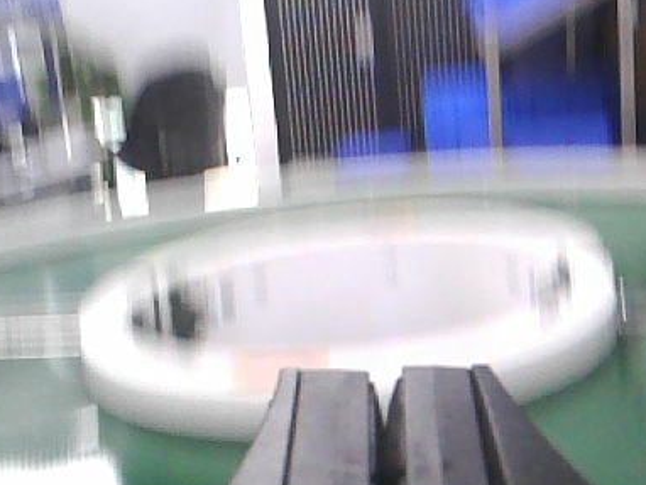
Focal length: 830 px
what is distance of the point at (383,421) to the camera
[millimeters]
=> Depth: 114 millimeters.
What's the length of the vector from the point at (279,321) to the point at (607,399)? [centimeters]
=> Approximately 61.9 centimeters.
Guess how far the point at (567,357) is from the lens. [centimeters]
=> 70.6 centimeters, roughly.
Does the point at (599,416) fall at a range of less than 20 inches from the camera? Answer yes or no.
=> No
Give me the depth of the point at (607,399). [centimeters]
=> I'd say 66.4 centimeters.
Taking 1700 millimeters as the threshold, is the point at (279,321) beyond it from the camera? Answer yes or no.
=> No
